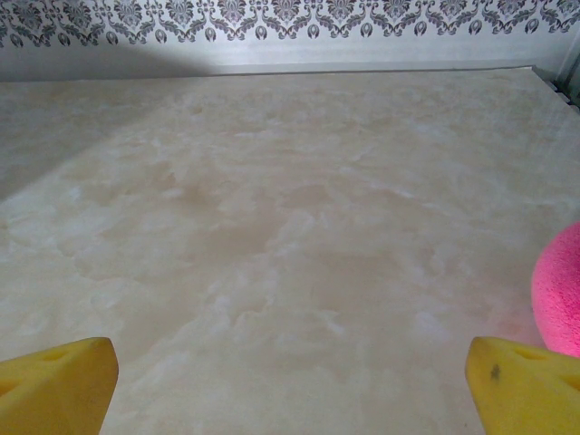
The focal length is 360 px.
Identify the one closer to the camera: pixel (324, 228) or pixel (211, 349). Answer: pixel (211, 349)
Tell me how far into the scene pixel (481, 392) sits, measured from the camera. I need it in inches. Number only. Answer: 3.5
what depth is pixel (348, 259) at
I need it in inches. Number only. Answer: 8.8
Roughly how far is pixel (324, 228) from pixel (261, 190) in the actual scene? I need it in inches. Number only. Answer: 2.5
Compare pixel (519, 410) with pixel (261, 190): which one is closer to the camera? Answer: pixel (519, 410)
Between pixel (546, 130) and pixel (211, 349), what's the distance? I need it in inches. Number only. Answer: 13.2
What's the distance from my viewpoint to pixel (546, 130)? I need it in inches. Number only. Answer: 12.5
